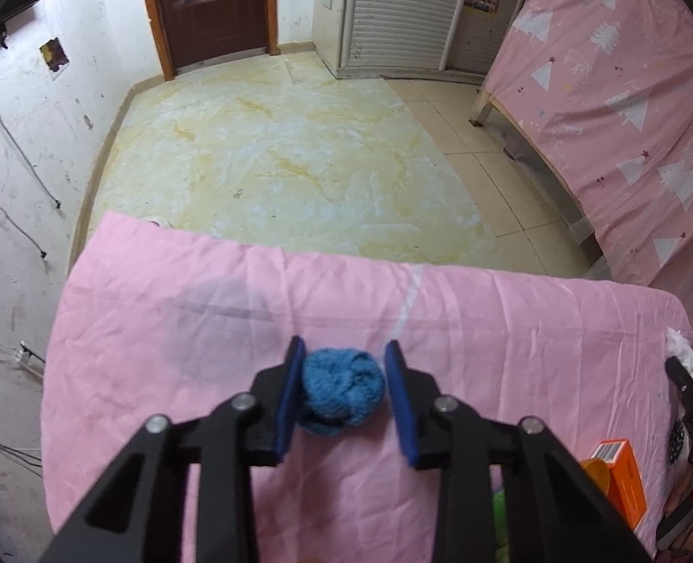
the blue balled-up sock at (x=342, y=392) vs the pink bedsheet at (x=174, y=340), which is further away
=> The pink bedsheet.
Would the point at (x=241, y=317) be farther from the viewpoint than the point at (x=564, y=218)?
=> Nope.
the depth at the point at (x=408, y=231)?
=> About 107.8 cm.
